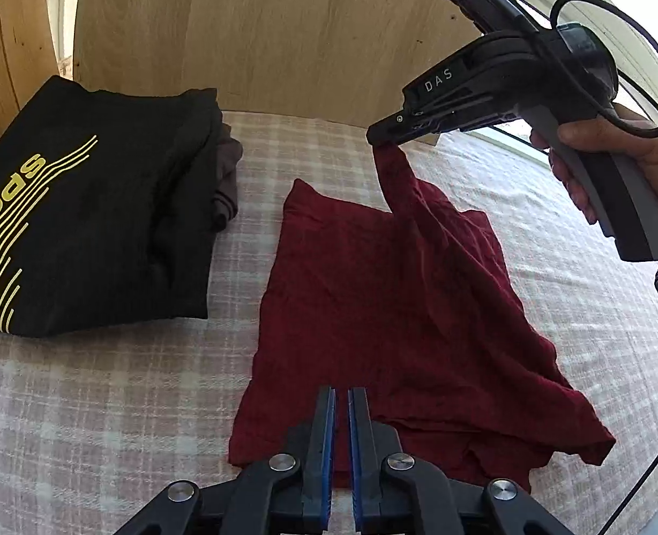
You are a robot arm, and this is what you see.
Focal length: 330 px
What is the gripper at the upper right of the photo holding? It is holding a raised part of a dark red cloth item.
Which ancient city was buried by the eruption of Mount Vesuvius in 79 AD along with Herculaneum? Pompeii
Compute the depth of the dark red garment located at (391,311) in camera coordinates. 23.5 cm or so.
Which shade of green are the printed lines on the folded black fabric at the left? The printed lines on the folded black fabric are yellow, not green.
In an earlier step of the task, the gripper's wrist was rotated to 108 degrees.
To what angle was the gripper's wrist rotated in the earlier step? The gripper's wrist was rotated to 108 degrees.
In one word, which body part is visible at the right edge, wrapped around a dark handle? Hand
